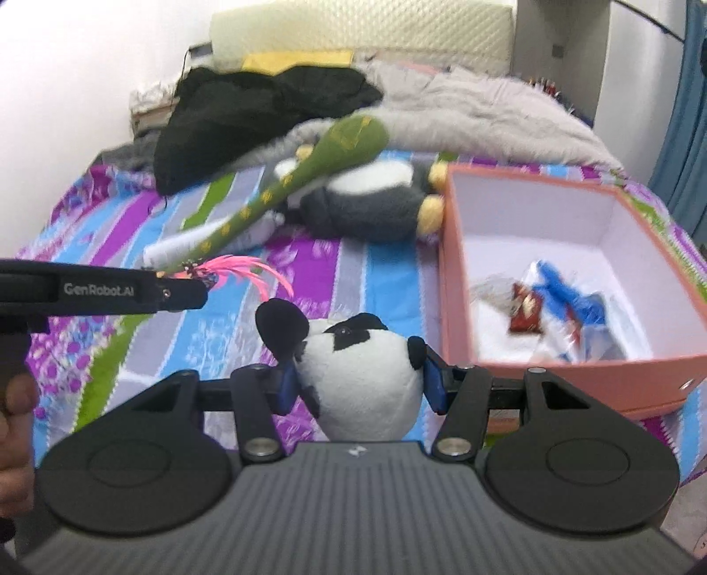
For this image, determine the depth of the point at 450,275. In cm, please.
33.6 cm.
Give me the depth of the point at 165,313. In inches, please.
15.1 in.
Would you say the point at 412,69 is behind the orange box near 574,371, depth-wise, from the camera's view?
Yes.
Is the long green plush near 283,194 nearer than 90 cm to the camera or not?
Yes.
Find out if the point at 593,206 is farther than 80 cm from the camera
No.
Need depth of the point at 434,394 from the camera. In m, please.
0.101 m.
